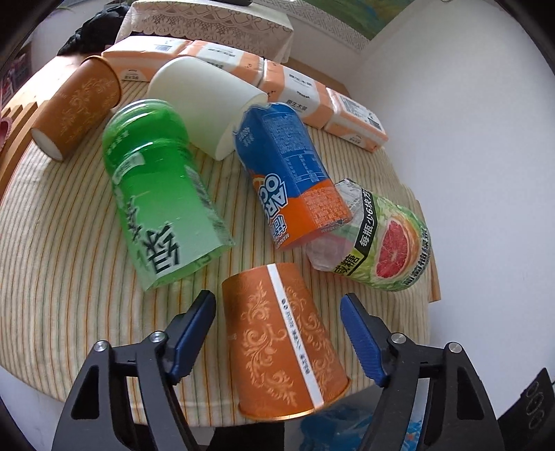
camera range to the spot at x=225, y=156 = 7.5 in.
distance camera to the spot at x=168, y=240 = 3.7 in.
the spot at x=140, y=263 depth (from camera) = 3.8 in.
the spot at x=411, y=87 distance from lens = 32.3 in.
